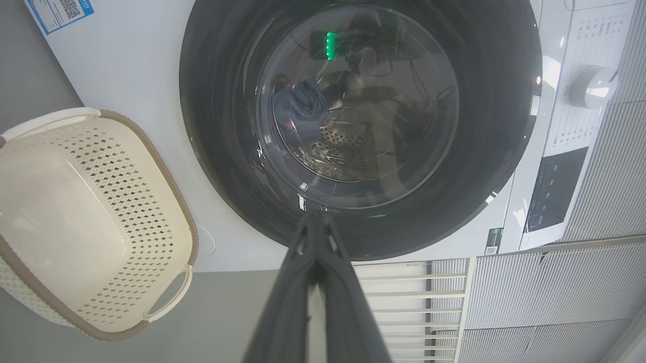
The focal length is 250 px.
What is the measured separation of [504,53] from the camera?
0.897 feet

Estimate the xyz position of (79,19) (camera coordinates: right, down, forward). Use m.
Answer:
(-0.354, -0.253, 0.327)

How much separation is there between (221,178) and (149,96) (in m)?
0.170

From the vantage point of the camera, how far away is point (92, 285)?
39.5 cm

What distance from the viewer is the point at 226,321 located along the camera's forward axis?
2.424ft

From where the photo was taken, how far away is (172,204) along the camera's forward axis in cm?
44.7

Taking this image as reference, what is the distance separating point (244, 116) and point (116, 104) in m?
0.223

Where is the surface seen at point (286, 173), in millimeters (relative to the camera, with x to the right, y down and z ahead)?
(-68, -37, 438)

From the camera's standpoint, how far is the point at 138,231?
0.466 m

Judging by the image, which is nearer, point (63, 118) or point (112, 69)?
point (63, 118)

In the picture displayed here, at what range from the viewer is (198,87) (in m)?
0.332

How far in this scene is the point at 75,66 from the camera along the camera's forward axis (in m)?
0.363

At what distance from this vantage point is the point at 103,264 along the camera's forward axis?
1.381 feet

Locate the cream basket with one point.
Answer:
[86, 217]

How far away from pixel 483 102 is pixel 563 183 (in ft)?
0.745

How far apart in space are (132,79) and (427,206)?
0.504 metres

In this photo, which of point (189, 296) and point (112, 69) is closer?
point (112, 69)

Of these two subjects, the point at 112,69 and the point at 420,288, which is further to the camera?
the point at 420,288
